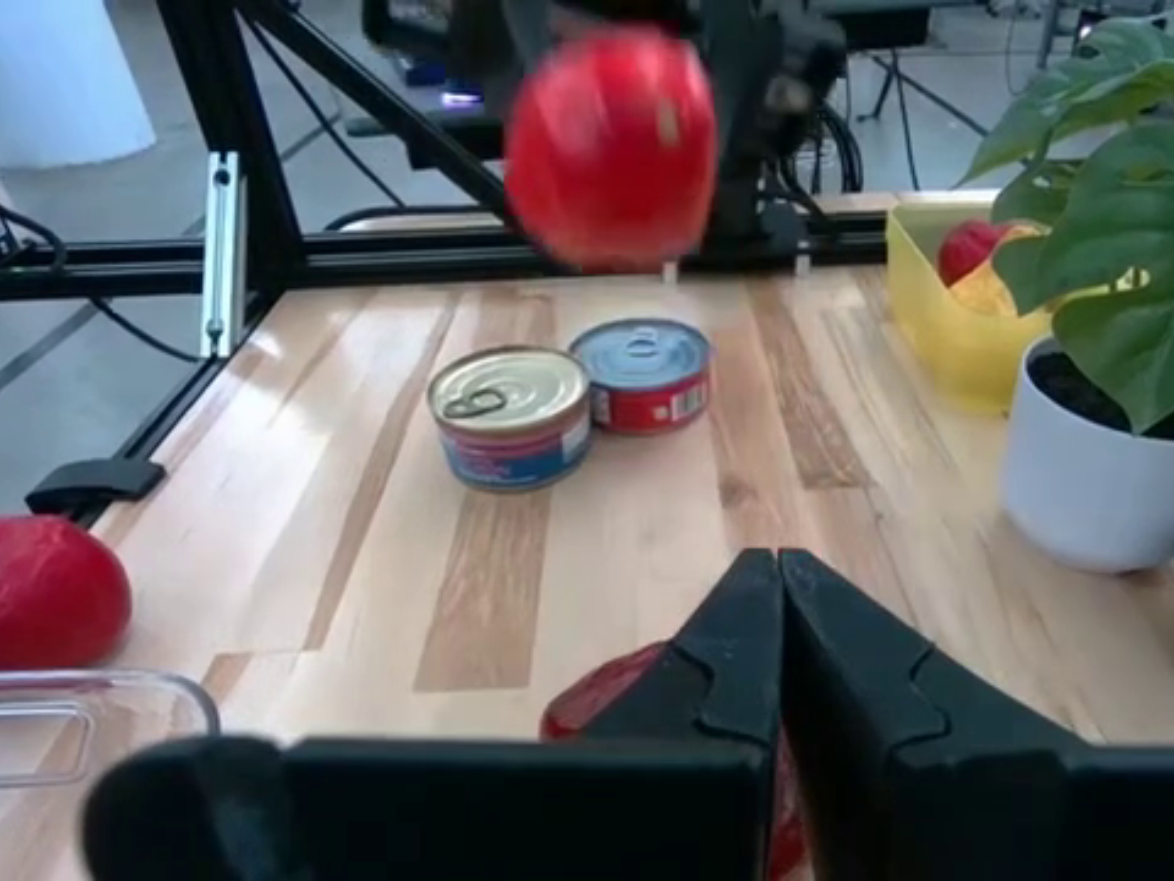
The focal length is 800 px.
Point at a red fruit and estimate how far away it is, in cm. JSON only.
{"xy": [23, 586], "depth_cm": 29.5}
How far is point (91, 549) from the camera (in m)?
0.317
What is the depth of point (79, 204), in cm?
311.5
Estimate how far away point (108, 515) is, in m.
0.405
